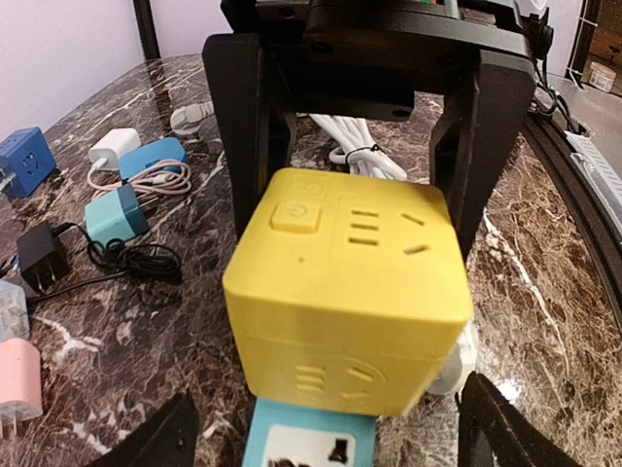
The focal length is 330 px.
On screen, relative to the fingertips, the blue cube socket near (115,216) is higher.
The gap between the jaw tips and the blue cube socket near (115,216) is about 19.6 cm.
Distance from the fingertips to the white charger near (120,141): 31.8 cm.
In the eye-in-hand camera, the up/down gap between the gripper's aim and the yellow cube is 4.5 cm up.
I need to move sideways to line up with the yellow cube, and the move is 0.7 cm right.
